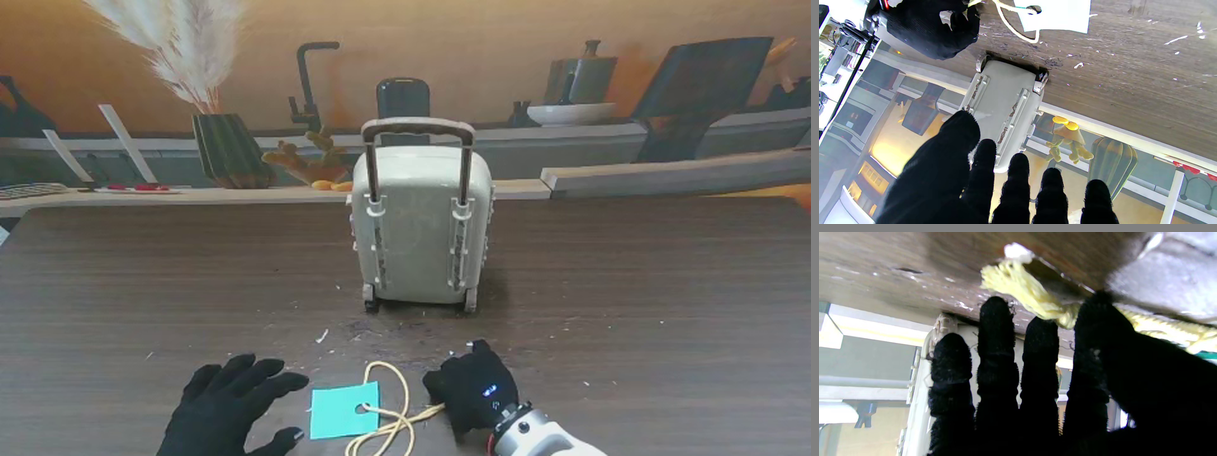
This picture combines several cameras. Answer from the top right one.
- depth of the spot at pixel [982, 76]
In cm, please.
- 44.3 centimeters
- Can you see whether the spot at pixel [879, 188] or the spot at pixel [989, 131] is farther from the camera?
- The spot at pixel [879, 188]
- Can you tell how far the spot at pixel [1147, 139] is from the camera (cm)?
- 47.9 centimeters
